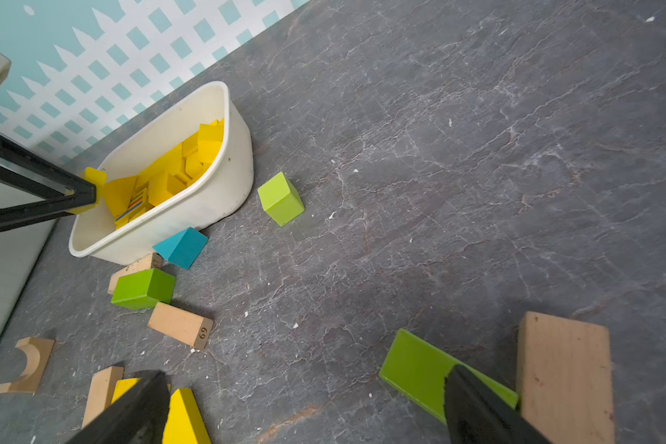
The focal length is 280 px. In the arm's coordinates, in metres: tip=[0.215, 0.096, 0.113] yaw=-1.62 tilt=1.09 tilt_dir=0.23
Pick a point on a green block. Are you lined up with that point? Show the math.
Green block: pixel (280, 198)
Going straight down, the gripper lands at: (382, 404)
Offset right in the image ≈ -0.061 m
Offset up in the image ≈ 0.150 m
Image right, in the arm's axes = (cos(yaw), sin(yaw)) = (cos(-1.62), sin(-1.62)) = (-0.049, -0.999)
Image up, in the arm's axes = (-sin(yaw), cos(yaw)) = (0.999, -0.049)
Move = offset right · image right + offset up · image up = -0.061 · (-0.049, -0.999) + 0.150 · (0.999, -0.049) = (0.153, 0.054) m
Target = tip + move = (0.215, 0.096) + (0.153, 0.054) = (0.368, 0.150) m
Length of the move = √(0.153² + 0.054²) = 0.162 m
Lined up (within 0.02 m)? 0.162 ≥ 0.02, so no
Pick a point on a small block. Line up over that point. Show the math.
Small block: pixel (144, 288)
Going straight down, the gripper lands at: (382, 404)
Offset right in the image ≈ -0.223 m
Offset up in the image ≈ 0.098 m
Image right, in the arm's axes = (cos(yaw), sin(yaw)) = (cos(-1.62), sin(-1.62)) = (-0.049, -0.999)
Image up, in the arm's axes = (-sin(yaw), cos(yaw)) = (0.999, -0.049)
Move = offset right · image right + offset up · image up = -0.223 · (-0.049, -0.999) + 0.098 · (0.999, -0.049) = (0.109, 0.218) m
Target = tip + move = (0.215, 0.096) + (0.109, 0.218) = (0.324, 0.314) m
Length of the move = √(0.109² + 0.218²) = 0.244 m
Lined up before moving (within 0.02 m)? 0.244 ≥ 0.02, so no
